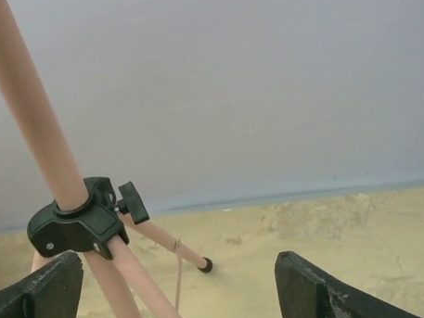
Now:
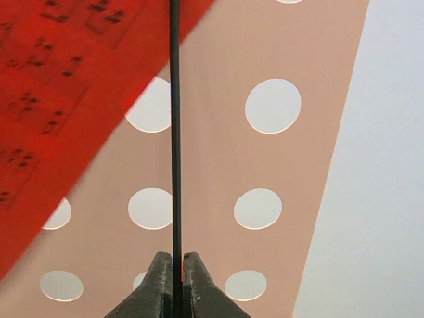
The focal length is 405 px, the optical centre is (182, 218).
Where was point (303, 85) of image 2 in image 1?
out of view
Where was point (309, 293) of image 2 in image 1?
[321, 34]
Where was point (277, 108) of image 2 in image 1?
out of view
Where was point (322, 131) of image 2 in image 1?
out of view
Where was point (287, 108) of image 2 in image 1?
out of view
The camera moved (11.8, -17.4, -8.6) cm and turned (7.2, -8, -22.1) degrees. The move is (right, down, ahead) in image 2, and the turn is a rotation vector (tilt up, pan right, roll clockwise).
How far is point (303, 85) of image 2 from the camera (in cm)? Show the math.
Same point in image 1: out of view, so can't triangulate
Estimated depth ≈ 13.9 cm
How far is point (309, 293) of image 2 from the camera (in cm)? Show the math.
Same point in image 1: (321, 34)
Lens distortion: small
With the camera's turn undone = (321, 34) rotated by (-7.2, 8, 22.1) degrees = (432, 158)
Shift in y = 158 - 293 = -135 px
Pixels from centre = 158 - 218 = -60 px
Depth = (focal length × move down - pixels from centre × move ahead) / shift = (405 × (-17.4) - (-60) × (-8.6)) / (-135) = (-7047 - 516) / (-135) = -7563 / (-135) = 56.0 cm
